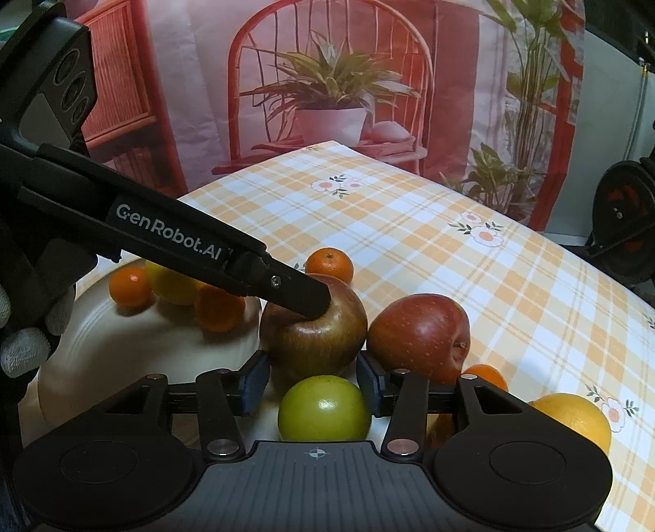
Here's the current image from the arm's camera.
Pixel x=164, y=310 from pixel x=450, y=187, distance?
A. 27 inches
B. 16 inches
A
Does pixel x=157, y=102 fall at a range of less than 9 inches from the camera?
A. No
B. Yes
A
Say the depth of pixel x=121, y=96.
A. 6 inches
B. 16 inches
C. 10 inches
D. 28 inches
B
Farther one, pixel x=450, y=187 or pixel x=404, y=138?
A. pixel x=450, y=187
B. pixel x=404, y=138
A
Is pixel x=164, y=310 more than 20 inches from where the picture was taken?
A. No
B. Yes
A
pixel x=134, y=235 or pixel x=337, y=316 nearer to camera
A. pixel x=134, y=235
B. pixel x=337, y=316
A
